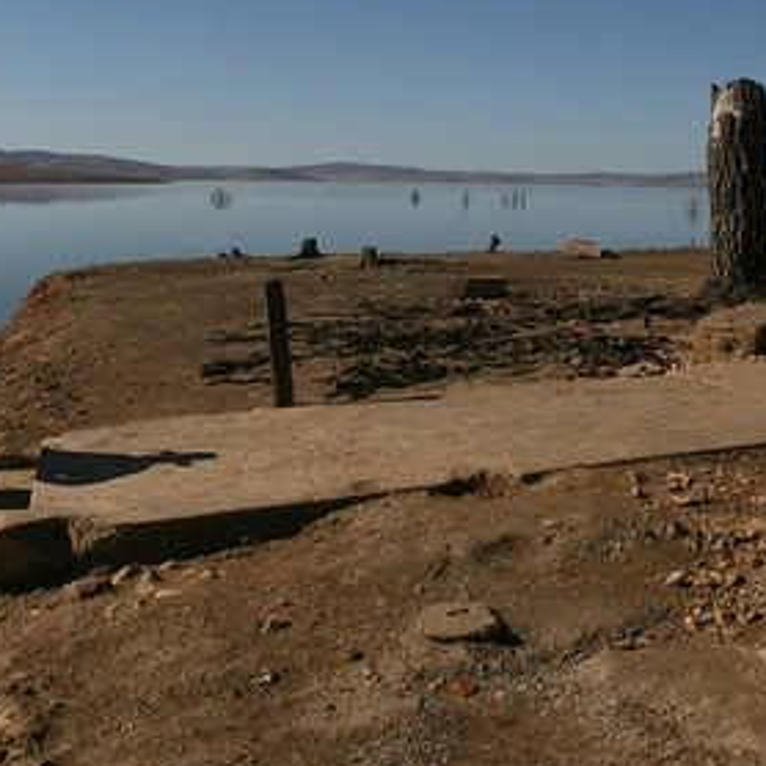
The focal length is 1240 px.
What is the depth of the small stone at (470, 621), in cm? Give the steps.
Edges: (414, 625), (509, 626)
Real size ≈ 35.7 cm
Size in the image = sqrt((509 - 414)^2 + (626 - 625)^2) = 95 px
Distance = focal length * real size / size in the image = 1240 * 35.7 / 95 = 466.0 cm
